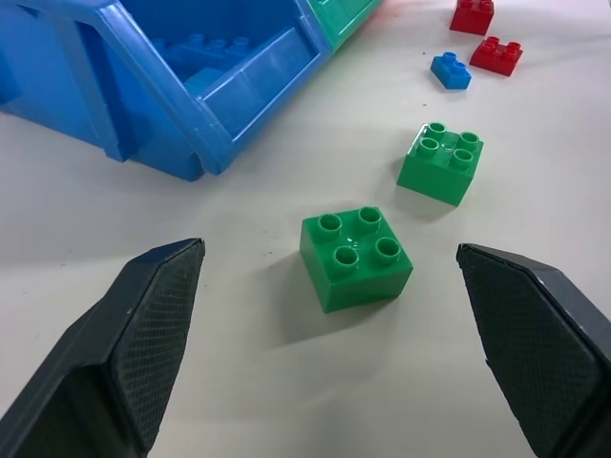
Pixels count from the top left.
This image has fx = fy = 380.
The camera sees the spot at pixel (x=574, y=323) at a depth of 62mm.
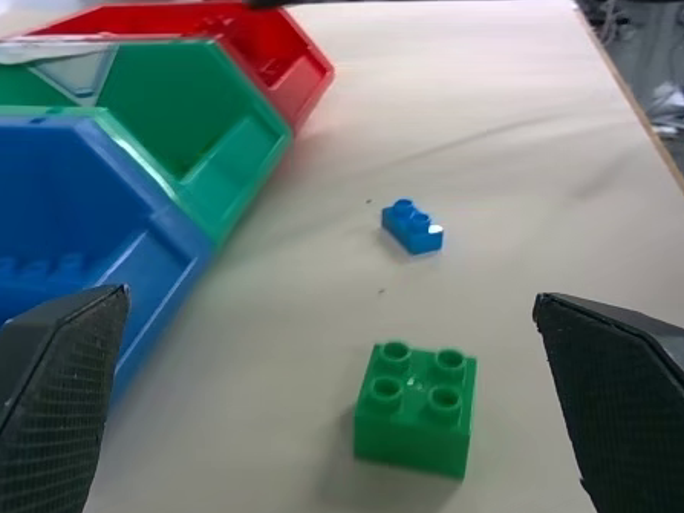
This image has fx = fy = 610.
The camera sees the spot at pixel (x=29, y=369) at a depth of 65mm.
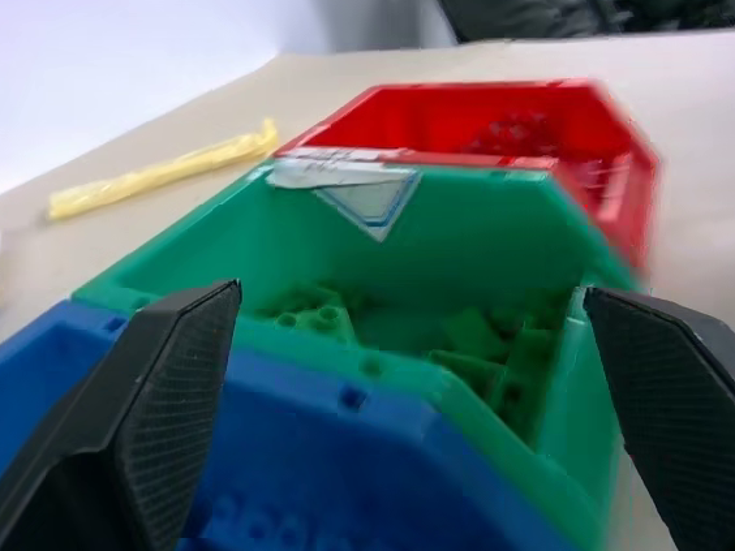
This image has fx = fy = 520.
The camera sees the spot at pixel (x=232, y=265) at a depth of 247mm.
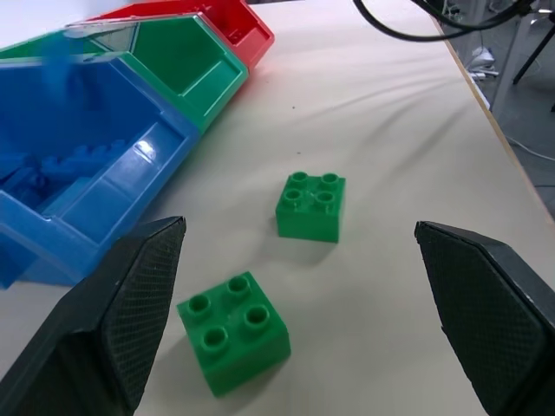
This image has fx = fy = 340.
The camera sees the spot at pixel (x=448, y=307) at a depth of 85mm.
